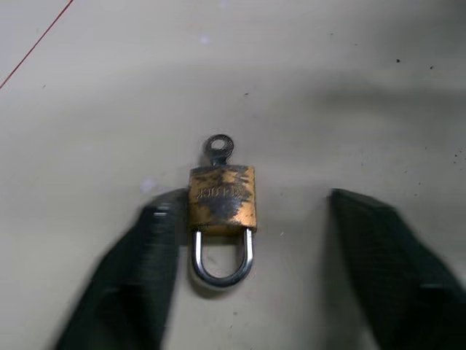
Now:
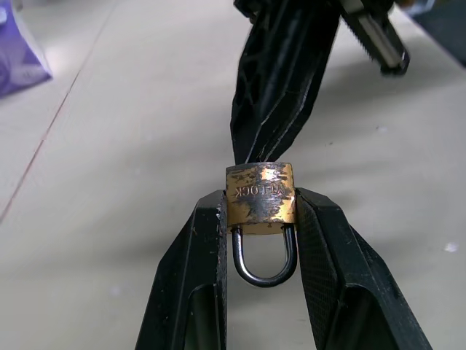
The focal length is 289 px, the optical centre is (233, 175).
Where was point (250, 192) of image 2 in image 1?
moved
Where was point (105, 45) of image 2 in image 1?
out of view
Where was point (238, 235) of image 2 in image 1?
on the gripper
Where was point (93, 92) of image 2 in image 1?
out of view
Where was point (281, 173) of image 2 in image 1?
moved
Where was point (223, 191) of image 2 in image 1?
on the gripper
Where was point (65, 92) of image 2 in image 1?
out of view
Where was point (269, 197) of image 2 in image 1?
moved
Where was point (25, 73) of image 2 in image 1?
out of view
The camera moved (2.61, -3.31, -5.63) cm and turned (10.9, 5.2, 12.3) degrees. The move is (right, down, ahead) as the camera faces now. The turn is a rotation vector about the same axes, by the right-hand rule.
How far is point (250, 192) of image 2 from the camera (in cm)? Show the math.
In image 1: it moved, so can't triangulate
Estimated depth ≈ 9.5 cm
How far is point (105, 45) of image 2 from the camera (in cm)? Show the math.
In image 1: out of view, so can't triangulate
Estimated depth ≈ 36.6 cm
